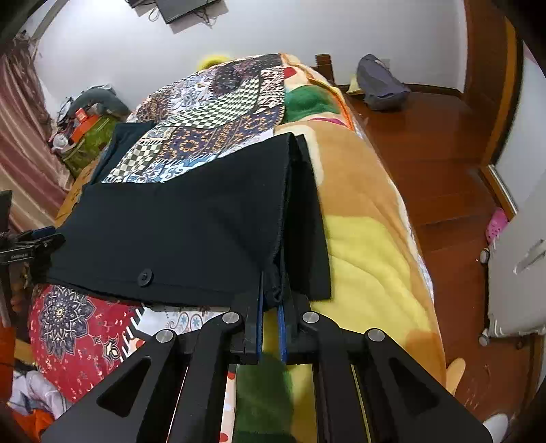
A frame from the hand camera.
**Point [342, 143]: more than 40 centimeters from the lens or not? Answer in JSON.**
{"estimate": false}

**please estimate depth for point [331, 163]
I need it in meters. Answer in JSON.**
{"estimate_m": 0.204}

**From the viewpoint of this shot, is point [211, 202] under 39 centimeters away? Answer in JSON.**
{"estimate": true}

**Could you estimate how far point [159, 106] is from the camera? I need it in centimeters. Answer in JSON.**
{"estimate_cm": 66.0}

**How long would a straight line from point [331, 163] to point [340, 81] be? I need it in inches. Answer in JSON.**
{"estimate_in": 62.4}

